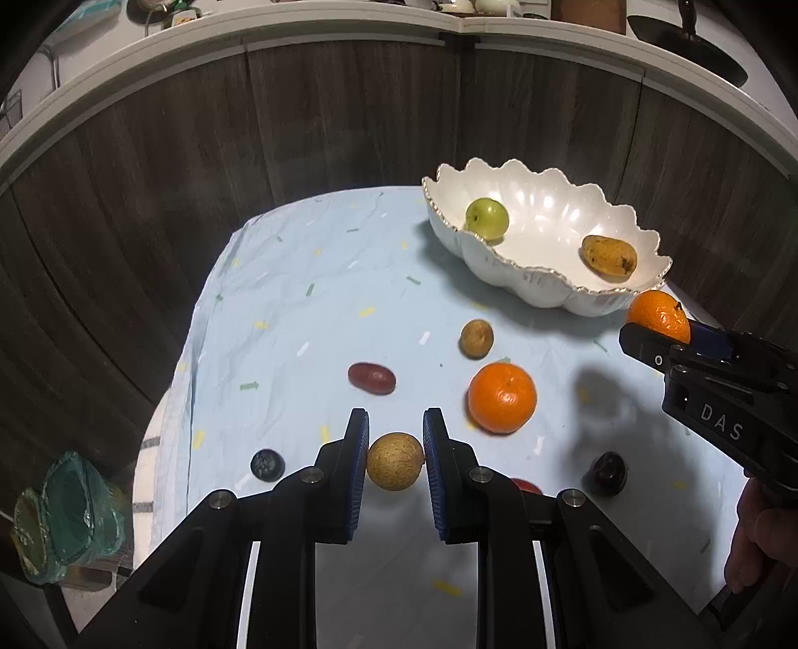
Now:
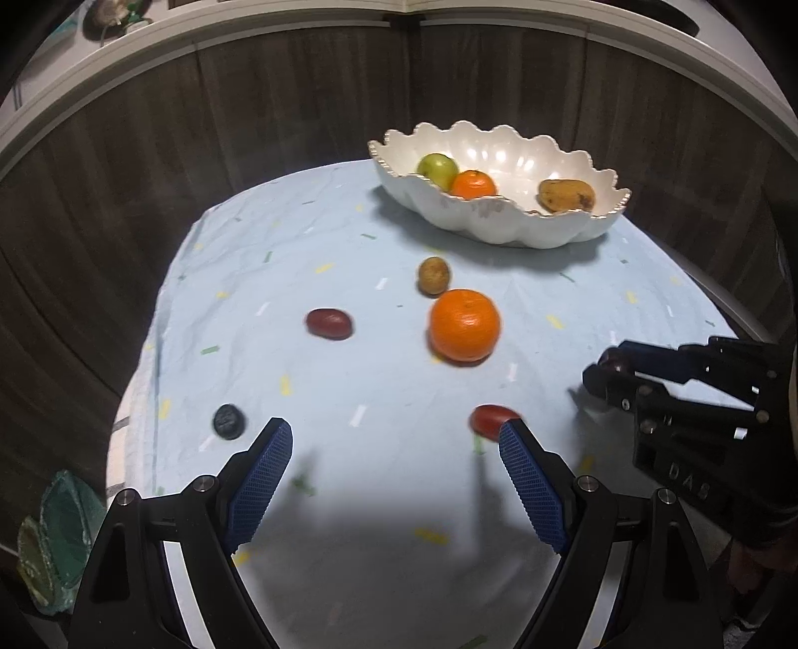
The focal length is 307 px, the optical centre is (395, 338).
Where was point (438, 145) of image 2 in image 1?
[488, 185]
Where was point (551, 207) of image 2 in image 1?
[593, 266]
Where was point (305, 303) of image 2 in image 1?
[347, 352]
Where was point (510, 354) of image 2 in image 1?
[540, 427]
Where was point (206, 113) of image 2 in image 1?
[252, 118]
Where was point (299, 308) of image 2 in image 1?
[341, 357]
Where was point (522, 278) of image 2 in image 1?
[559, 345]
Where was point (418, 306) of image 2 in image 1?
[459, 367]
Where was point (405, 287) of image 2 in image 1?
[448, 344]
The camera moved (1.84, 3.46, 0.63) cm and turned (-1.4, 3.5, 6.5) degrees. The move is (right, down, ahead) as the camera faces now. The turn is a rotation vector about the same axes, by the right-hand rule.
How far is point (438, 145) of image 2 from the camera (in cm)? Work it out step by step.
Same point in image 1: (488, 185)
Lens distortion: too large to triangulate
Estimated depth ≈ 35.6 cm
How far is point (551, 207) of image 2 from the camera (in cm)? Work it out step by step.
Same point in image 1: (593, 266)
Lens distortion: too large to triangulate
Estimated depth ≈ 29.0 cm
